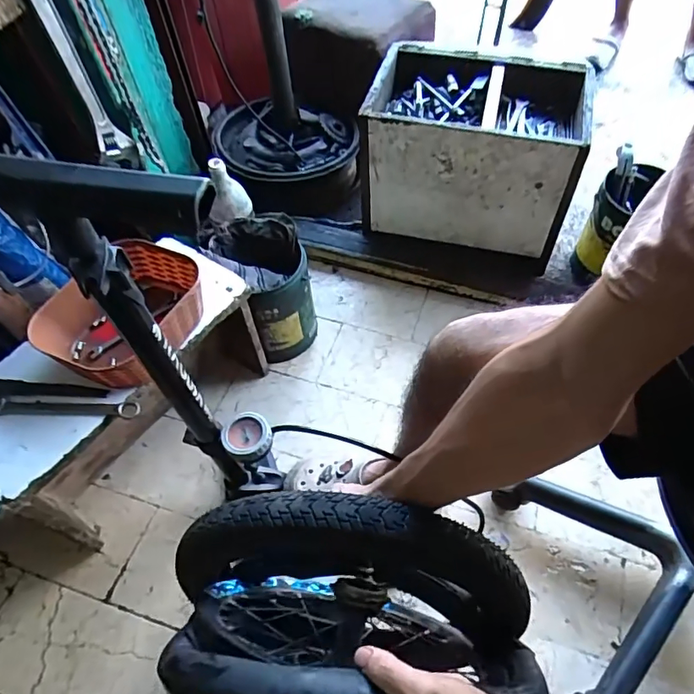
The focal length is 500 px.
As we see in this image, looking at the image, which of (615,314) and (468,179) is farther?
(468,179)

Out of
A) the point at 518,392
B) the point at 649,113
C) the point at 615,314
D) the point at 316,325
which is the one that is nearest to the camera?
the point at 615,314

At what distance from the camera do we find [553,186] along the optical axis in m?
0.908

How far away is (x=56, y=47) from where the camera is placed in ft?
2.209

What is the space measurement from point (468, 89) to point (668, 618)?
38.27 inches

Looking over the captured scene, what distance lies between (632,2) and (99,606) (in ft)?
7.690

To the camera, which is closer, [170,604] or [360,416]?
[170,604]

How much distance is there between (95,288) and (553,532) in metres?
0.738

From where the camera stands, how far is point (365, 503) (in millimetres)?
441

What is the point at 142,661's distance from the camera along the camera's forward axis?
2.325 feet

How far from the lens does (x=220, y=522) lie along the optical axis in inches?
18.58

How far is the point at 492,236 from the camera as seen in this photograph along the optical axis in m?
1.046

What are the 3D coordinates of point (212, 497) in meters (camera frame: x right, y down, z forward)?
(-0.227, 0.258, 0.852)

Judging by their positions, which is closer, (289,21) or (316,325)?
(316,325)

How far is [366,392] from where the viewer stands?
950 mm

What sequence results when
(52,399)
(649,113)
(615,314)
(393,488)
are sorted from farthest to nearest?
(649,113), (52,399), (393,488), (615,314)

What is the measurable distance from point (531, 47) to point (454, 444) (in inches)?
87.00

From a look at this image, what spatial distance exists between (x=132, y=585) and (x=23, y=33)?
75.2 centimetres

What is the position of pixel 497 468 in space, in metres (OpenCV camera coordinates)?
(0.116, 0.093, 0.367)

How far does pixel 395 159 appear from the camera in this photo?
97.4 centimetres

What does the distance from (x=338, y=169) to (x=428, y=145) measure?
340 millimetres

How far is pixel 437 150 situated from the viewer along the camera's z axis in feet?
3.034

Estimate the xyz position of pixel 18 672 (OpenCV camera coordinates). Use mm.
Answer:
(-461, 461, 711)
